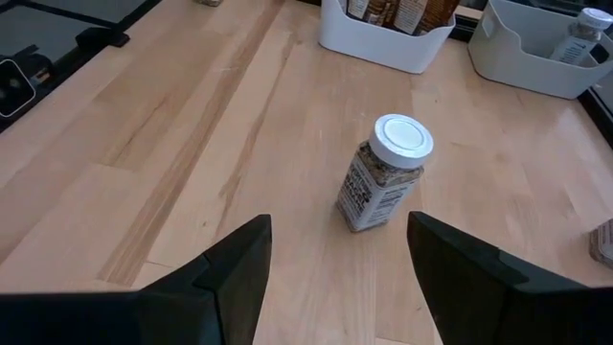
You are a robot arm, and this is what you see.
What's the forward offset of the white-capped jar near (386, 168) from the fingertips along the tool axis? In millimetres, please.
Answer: 118
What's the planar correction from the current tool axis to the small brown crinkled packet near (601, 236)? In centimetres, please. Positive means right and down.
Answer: 28.9, 11.4
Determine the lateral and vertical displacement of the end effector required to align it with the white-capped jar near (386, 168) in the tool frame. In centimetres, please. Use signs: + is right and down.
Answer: 4.7, 2.0
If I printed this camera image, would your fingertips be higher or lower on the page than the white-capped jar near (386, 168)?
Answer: lower
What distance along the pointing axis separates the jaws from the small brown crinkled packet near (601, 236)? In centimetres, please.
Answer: 17.5
